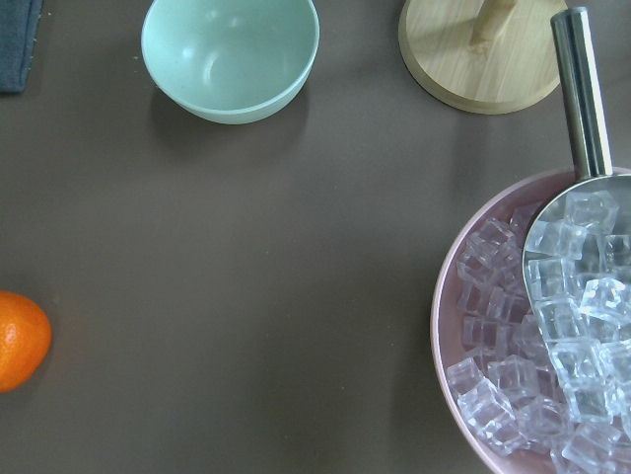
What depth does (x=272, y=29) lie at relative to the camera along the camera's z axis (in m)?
0.385

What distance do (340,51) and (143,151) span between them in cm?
19.2

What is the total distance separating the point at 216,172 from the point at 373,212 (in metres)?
0.135

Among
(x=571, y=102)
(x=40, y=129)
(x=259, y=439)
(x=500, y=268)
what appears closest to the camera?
(x=571, y=102)

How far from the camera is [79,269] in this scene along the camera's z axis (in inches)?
14.41

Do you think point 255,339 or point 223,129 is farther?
point 223,129

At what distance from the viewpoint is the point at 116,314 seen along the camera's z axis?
1.173ft

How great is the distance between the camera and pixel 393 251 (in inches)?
14.34

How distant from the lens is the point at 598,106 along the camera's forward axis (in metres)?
0.252

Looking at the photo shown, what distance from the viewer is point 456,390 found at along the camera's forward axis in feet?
0.934

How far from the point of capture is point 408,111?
0.391 meters

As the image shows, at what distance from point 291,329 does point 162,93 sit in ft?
0.765

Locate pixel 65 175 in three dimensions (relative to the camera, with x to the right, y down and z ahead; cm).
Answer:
(-21.2, -5.1, 38.4)

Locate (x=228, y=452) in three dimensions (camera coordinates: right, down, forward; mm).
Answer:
(-65, 159, 334)

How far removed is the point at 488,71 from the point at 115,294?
1.171 ft

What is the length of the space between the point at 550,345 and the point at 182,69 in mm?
337

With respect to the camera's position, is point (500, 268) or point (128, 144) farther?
point (128, 144)

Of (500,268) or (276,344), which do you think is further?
(276,344)

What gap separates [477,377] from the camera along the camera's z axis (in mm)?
283

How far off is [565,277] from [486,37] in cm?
22.7

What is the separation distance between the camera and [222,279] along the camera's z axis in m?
0.362

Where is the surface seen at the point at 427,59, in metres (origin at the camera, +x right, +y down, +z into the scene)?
(0.094, -0.149, 0.388)

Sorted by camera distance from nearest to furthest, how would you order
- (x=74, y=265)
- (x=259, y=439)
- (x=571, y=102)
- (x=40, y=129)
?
(x=571, y=102)
(x=259, y=439)
(x=74, y=265)
(x=40, y=129)
